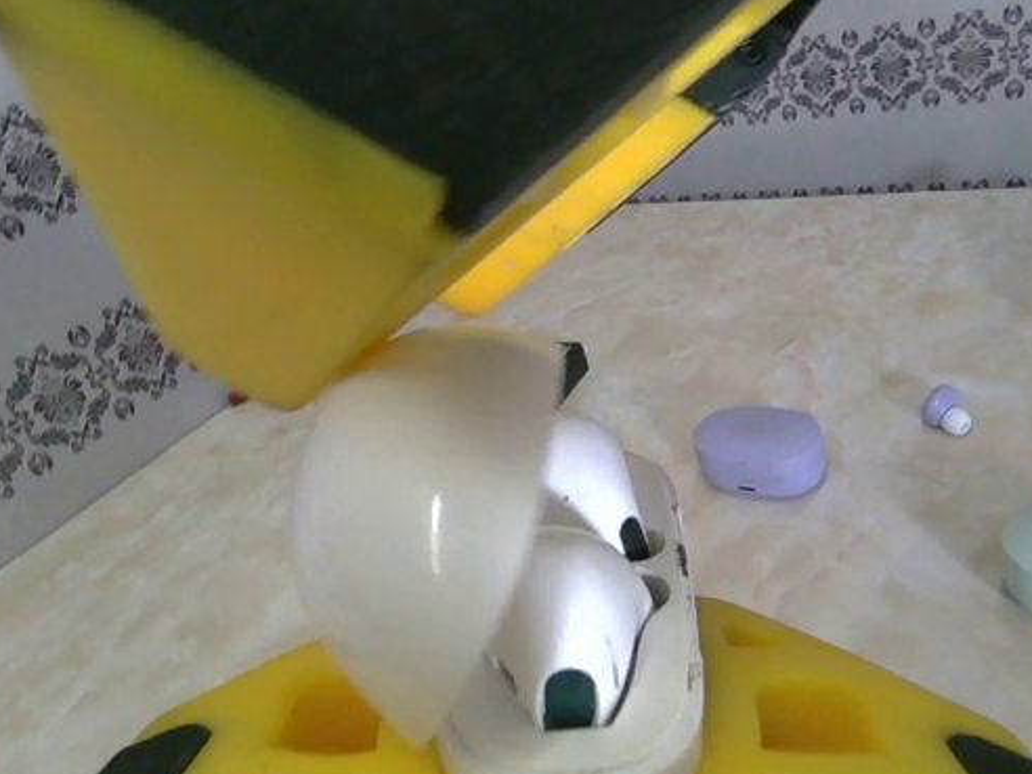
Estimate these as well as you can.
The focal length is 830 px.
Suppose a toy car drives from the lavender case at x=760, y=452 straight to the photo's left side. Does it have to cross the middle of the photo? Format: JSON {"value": "yes"}
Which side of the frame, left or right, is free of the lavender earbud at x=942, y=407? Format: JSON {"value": "left"}
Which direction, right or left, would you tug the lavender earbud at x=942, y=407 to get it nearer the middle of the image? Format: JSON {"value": "left"}
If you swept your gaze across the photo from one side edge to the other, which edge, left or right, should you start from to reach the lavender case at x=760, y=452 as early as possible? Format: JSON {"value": "right"}
